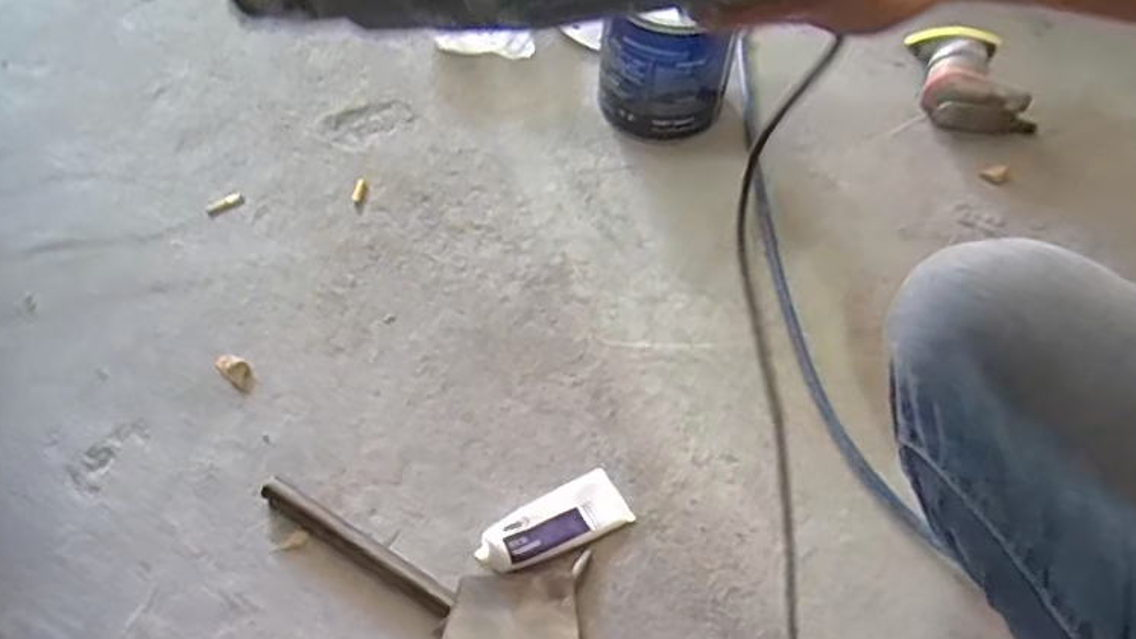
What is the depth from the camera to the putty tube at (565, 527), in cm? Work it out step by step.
Edges: (478, 562), (621, 493)
Physical span parallel to the image plane ~ 14.0 cm
Apparent span = sqrt((621 - 478)**2 + (562 - 493)**2) = 159 px
Focal length ~ 870 px
Depth = focal length * physical span / apparent span = 870 * 14.0 / 159 = 76.6 cm
